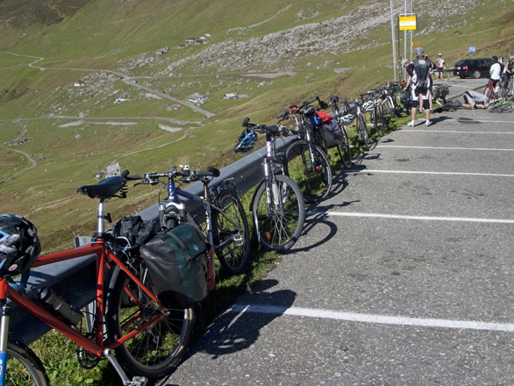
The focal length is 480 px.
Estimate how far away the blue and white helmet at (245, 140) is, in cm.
603.9
